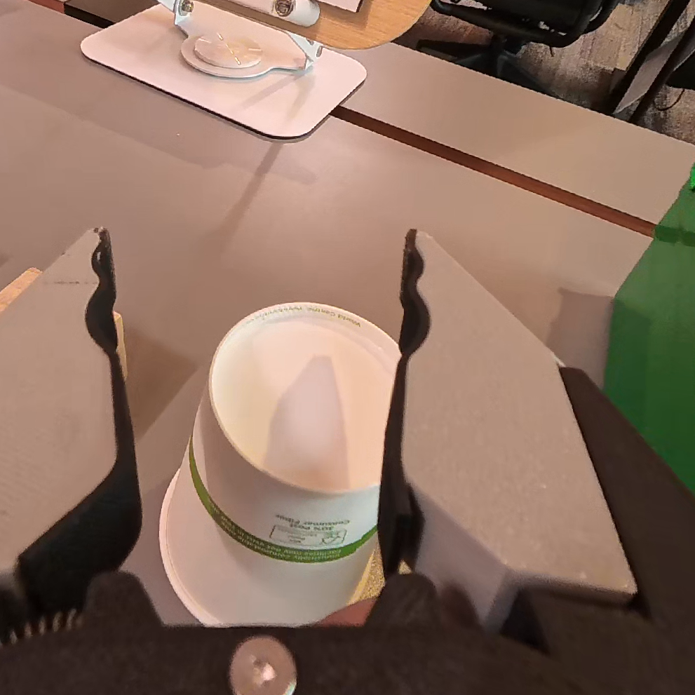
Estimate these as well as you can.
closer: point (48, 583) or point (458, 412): Point (48, 583)
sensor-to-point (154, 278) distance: 12 inches
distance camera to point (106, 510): 3 inches
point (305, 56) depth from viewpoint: 20 inches
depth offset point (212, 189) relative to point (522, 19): -54 inches
